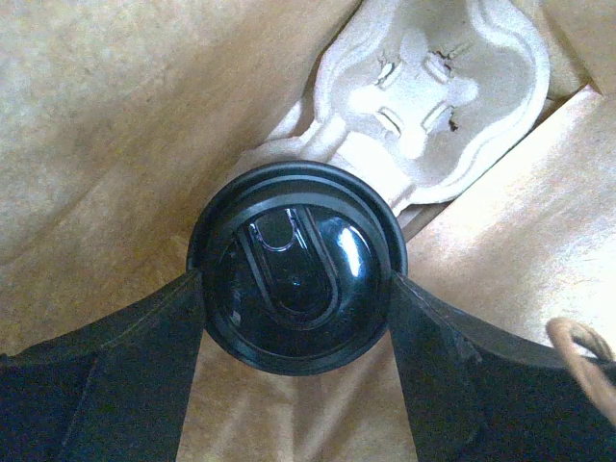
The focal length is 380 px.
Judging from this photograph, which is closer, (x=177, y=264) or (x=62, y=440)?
(x=62, y=440)

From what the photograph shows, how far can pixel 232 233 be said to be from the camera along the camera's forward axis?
12.6cm

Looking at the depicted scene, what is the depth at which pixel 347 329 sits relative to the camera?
8.8cm

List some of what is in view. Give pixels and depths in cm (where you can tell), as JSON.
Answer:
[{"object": "takeout coffee", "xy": [294, 265], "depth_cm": 13.4}, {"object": "pulp cup carrier", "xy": [423, 96]}]

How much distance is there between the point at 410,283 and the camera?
129 mm

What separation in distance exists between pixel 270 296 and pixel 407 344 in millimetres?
44

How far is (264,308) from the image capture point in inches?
4.03

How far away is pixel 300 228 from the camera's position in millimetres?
129

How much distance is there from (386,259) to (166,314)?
0.246 ft

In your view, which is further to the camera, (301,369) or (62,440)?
(301,369)

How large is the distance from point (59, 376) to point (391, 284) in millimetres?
114

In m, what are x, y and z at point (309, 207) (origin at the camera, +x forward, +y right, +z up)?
(0.127, 0.003, 0.009)

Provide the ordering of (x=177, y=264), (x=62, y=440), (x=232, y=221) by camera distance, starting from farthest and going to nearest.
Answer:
(x=177, y=264) → (x=232, y=221) → (x=62, y=440)

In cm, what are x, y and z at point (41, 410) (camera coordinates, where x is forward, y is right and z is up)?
(3.1, -2.1, -1.4)

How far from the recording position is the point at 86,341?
0.074 m

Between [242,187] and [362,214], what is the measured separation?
43 mm

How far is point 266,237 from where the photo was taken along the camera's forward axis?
0.428ft

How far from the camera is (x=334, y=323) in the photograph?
3.60 inches
